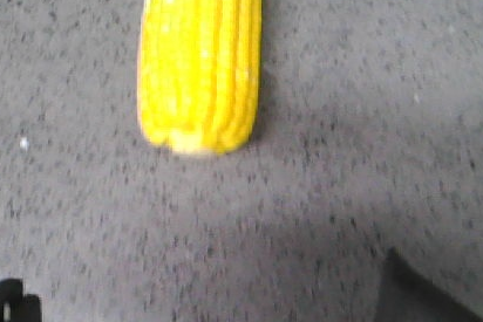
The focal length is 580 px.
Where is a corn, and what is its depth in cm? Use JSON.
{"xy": [199, 54], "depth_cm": 22.8}
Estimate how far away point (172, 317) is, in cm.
25.0
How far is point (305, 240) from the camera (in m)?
0.255
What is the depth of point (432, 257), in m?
0.253
